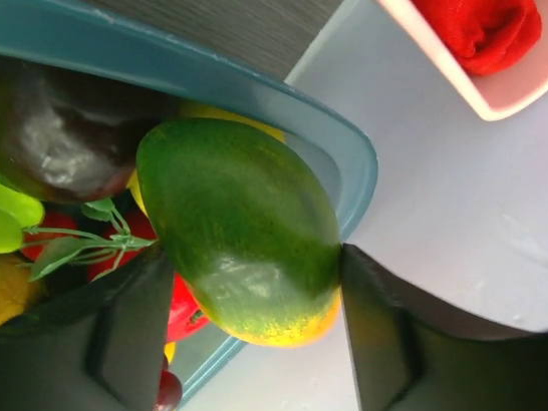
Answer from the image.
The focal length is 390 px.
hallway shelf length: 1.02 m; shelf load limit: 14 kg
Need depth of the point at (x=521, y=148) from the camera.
195 millimeters, roughly.

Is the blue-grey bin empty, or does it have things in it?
The bin has several fruit- and vegetable-like items in it.

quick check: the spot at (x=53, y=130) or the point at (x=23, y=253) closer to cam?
It looks like the spot at (x=53, y=130) is nearer.

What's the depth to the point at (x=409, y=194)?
Somewhere near 230 millimeters.

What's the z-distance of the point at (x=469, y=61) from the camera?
Somewhere near 140 millimeters.

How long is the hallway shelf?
1.02 m

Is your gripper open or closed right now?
Partly open, around an object

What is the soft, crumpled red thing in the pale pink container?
It looks like a piece of bunched-up red cloth.

